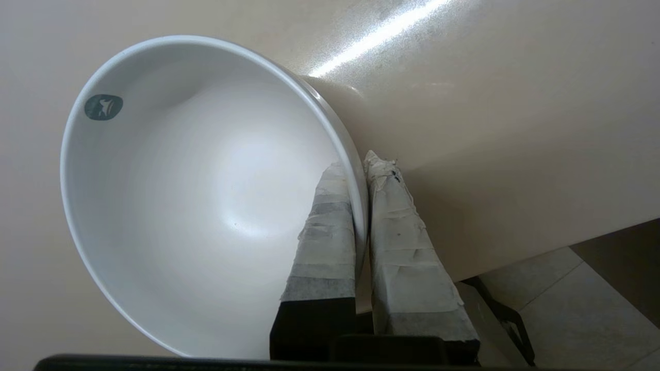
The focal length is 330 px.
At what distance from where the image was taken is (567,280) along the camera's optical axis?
1063mm

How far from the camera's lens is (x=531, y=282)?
1.097 m

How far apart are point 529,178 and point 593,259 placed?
72.3cm

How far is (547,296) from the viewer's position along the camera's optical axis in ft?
3.603

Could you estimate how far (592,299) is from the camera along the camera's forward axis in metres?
1.061

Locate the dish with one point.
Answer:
(196, 206)

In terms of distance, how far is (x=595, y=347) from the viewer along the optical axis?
1110 mm

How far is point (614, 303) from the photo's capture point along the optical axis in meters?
1.044

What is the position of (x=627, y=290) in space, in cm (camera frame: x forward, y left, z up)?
(58.0, -52.4, -18.4)

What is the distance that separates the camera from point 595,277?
1.030 meters

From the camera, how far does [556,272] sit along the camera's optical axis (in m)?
1.063

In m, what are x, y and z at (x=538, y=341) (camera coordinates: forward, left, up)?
(1.149, -0.723, -0.546)
